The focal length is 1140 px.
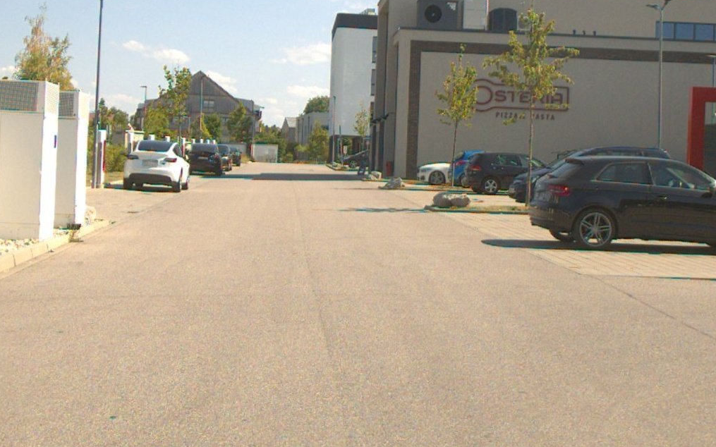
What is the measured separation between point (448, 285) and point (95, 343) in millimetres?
4901

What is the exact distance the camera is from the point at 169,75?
210 ft

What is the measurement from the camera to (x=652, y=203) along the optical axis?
58.5 ft

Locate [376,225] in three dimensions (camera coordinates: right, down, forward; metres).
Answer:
(0.35, 0.05, 21.90)

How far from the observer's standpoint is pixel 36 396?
275 inches

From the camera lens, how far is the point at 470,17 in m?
56.2

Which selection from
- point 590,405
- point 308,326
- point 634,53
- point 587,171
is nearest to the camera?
point 590,405

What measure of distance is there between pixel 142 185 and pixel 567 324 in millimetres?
32300

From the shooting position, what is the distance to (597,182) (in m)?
17.9

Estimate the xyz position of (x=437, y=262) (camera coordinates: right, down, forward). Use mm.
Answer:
(1040, 482, 15068)

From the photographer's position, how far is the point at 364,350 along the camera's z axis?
29.4 ft

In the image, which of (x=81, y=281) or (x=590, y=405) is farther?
(x=81, y=281)

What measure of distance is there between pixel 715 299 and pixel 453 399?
235 inches

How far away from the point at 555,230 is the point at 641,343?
9969mm

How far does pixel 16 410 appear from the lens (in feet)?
21.7

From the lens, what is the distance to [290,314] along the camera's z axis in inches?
411

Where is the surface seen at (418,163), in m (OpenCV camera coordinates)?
(2.88, -2.73, 54.55)

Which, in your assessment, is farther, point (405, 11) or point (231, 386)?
point (405, 11)

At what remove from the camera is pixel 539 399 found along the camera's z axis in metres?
7.31

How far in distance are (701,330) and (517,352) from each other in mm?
2064

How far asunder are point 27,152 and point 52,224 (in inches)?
50.4

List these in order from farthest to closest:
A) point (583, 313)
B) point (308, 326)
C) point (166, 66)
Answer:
point (166, 66) → point (583, 313) → point (308, 326)

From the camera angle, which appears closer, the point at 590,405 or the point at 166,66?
the point at 590,405
